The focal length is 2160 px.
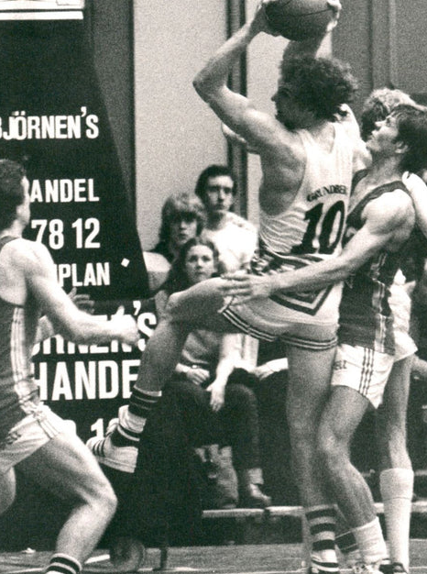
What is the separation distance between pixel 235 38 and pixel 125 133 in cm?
436

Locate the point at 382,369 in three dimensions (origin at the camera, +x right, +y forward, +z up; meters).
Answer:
(0.70, 8.92, -0.34)

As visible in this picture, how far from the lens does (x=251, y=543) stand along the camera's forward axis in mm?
10753

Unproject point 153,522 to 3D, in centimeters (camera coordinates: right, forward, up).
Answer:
(-28, 1001, -108)

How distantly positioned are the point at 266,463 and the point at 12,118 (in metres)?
2.33

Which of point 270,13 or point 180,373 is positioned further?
point 180,373

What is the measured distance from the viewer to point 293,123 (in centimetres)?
871

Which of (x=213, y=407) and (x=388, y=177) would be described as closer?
(x=388, y=177)

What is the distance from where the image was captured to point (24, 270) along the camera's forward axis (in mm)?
7841

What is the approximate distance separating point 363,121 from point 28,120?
1545 mm

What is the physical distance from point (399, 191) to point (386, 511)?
4.69ft

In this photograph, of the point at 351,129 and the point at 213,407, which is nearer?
the point at 351,129

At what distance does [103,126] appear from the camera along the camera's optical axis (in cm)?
972

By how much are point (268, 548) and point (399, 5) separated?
9.79ft

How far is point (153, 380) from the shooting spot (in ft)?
28.6

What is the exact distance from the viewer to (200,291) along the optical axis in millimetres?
8576

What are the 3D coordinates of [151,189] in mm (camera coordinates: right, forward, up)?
(-350, 12230, 552)

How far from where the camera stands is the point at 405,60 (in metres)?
11.8

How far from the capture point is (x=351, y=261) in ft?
28.6

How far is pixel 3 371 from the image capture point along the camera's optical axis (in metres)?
7.96

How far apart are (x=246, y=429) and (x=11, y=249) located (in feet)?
9.90
